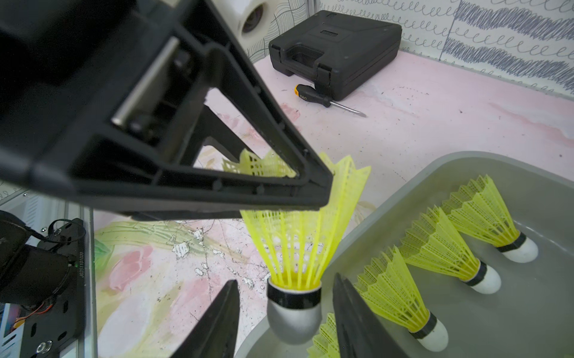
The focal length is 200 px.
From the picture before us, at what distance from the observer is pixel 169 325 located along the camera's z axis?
0.791ft

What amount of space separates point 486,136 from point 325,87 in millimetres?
260

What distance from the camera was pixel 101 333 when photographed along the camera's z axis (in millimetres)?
252

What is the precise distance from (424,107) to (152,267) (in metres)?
0.498

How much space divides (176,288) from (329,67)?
1.335 ft

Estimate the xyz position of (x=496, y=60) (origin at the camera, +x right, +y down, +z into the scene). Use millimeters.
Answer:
(385, -194, 361)

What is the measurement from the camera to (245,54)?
69mm

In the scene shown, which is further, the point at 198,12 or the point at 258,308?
the point at 258,308

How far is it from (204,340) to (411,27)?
0.604 meters

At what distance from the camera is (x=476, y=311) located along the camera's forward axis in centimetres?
19.0

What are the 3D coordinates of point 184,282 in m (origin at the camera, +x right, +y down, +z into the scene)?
(-0.132, 0.134, 0.266)

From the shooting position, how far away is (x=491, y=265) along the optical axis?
8.13 inches

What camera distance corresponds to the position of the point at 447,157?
8.58 inches

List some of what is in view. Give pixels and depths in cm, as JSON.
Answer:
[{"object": "black hard case", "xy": [335, 52], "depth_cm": 38.4}, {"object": "orange-and-black-handled screwdriver", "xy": [313, 95], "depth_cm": 40.1}]

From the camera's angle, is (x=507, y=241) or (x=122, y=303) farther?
(x=122, y=303)

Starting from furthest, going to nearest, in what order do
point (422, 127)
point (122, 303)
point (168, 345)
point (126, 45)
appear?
point (422, 127) > point (122, 303) > point (168, 345) > point (126, 45)

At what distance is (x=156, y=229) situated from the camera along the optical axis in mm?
324

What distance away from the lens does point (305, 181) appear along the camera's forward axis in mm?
81
